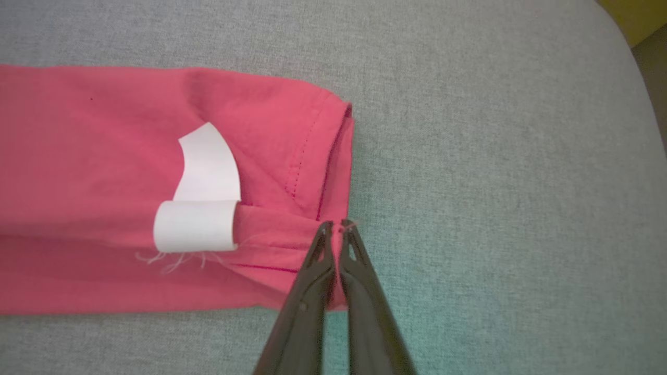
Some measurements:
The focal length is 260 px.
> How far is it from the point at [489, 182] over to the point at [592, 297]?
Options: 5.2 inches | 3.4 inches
3.4 inches
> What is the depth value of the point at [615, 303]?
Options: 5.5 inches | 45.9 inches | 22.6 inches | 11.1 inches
5.5 inches
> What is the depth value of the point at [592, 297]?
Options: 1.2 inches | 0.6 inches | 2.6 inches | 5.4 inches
5.4 inches
